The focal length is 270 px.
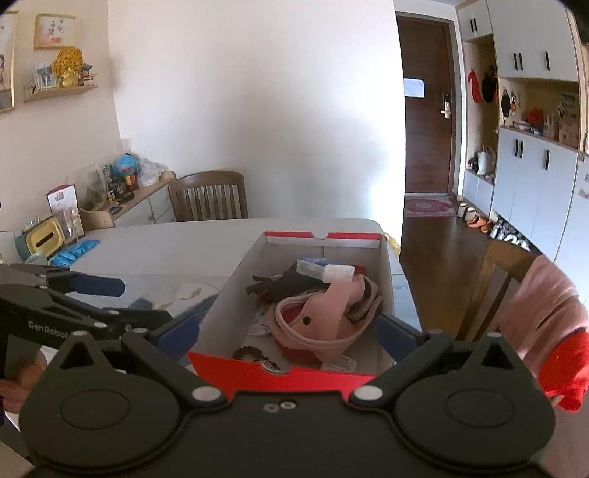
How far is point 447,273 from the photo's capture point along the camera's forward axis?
5.517 ft

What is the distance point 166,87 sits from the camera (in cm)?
122.2

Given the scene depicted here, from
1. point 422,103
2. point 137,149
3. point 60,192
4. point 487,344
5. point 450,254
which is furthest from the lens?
point 422,103

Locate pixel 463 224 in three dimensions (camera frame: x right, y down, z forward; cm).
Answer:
(170.4, -26.5, 230.0)

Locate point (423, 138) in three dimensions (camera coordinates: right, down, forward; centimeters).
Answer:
(150.2, -127.7, 264.4)

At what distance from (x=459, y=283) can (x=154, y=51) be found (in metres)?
2.383

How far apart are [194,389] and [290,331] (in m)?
0.241

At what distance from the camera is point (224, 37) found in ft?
3.530

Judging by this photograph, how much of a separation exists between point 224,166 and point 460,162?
2.586 m

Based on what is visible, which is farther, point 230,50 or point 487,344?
point 230,50

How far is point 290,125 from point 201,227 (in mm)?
793

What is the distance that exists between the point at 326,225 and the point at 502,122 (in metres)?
2.315

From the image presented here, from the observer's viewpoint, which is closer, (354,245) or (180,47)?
(354,245)

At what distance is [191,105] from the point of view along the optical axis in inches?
50.26

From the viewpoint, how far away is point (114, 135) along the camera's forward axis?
130.3 cm

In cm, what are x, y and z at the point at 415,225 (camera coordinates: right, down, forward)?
(116.4, -23.6, 234.5)

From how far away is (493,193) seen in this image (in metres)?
2.043

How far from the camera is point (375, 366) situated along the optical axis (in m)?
0.338

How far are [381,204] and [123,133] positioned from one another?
5.322 ft

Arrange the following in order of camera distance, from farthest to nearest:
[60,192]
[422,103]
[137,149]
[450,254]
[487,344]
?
[422,103], [450,254], [137,149], [60,192], [487,344]

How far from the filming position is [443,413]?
42 millimetres

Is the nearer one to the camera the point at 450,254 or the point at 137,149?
the point at 137,149

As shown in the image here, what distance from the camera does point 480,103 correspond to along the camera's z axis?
6.884 feet
